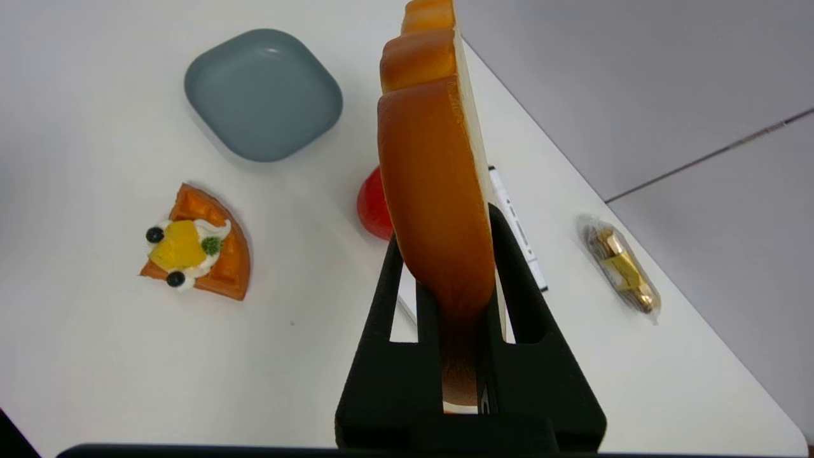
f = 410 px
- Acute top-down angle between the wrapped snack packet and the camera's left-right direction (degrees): 60
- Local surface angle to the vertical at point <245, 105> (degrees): 86
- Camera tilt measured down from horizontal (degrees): 67
